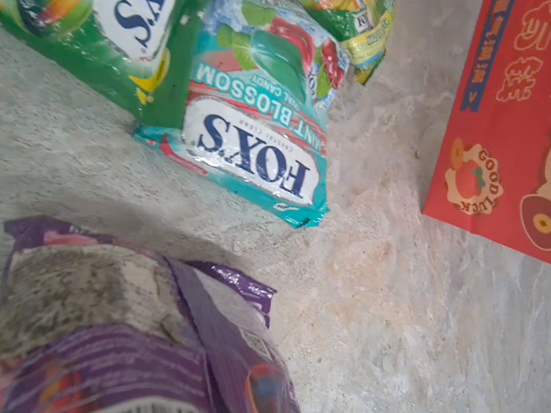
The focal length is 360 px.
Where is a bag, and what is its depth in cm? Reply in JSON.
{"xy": [270, 64], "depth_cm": 21.5}
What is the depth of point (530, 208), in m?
0.261
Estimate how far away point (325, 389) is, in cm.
26.1
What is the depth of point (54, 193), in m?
0.175
